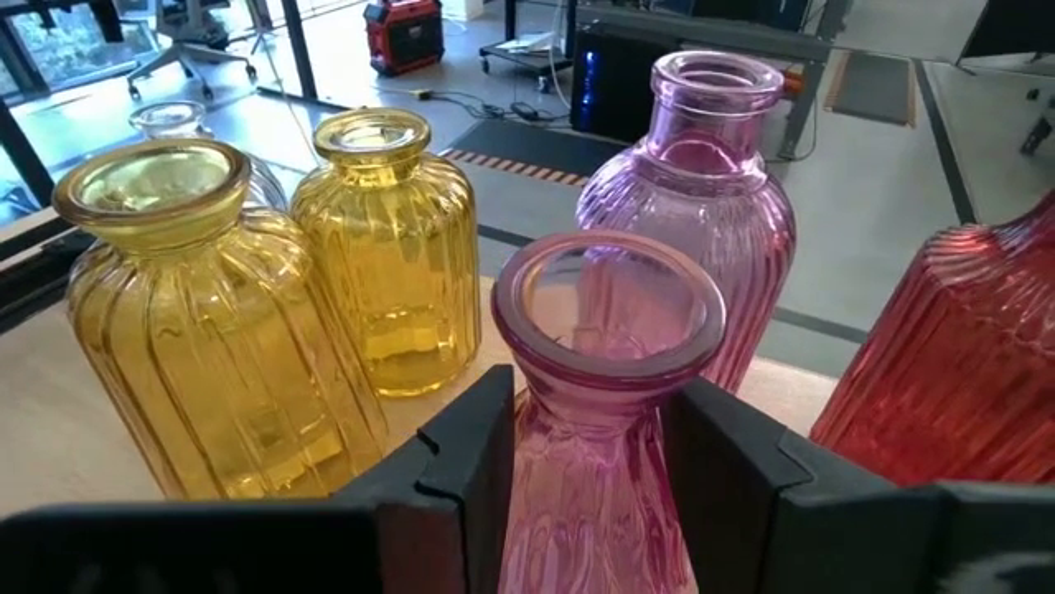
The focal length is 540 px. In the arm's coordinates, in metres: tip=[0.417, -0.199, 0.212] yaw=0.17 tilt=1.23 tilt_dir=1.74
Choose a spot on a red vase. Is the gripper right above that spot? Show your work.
Red vase: pixel (973, 357)
Spot straight below the gripper: (591, 388)
Gap right in the image ≈ 0.093 m
Gap up in the image ≈ 0.017 m
Image right, in the arm's axes = (cos(yaw), sin(yaw)) = (cos(0.17), sin(0.17)) = (0.986, 0.169)
Image up, in the arm's axes = (-sin(yaw), cos(yaw)) = (-0.169, 0.986)
Move = gap right × image right + gap up × image up = 0.093 × (0.986, 0.169) + 0.017 × (-0.169, 0.986) = (0.089, 0.032) m
New position = tip + move = (0.417, -0.199) + (0.089, 0.032) = (0.506, -0.167) m
Distance to move = √(0.089² + 0.032²) = 0.095 m
Lined up (within 0.02 m)? 0.095 ≥ 0.02, so no
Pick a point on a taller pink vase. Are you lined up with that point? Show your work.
Taller pink vase: pixel (693, 182)
Spot straight below the gripper: (591, 388)
Gap right in the image ≈ 0.026 m
Gap up in the image ≈ 0.045 m
Image right, in the arm's axes = (cos(yaw), sin(yaw)) = (cos(0.17), sin(0.17)) = (0.986, 0.169)
Image up, in the arm's axes = (-sin(yaw), cos(yaw)) = (-0.169, 0.986)
Move = gap right × image right + gap up × image up = 0.026 × (0.986, 0.169) + 0.045 × (-0.169, 0.986) = (0.018, 0.049) m
New position = tip + move = (0.417, -0.199) + (0.018, 0.049) = (0.435, -0.150) m
Distance to move = √(0.018² + 0.049²) = 0.052 m
Lined up (within 0.02 m)? 0.052 ≥ 0.02, so no
